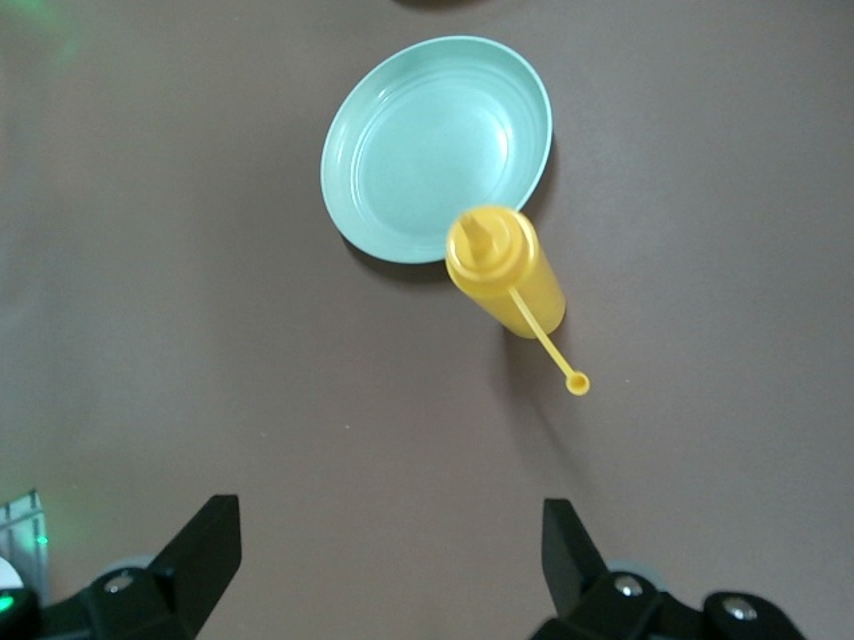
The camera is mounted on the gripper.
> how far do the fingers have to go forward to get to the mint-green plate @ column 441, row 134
29.9 cm
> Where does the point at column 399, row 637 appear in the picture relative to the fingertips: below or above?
below
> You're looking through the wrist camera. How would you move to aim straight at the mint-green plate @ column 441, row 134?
2.3 cm to the right; 18.7 cm up
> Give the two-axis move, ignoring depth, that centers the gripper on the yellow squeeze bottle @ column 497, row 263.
4.2 cm to the right; 7.8 cm up
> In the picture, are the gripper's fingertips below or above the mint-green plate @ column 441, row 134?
below
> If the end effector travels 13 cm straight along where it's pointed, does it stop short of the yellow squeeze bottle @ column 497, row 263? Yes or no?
no
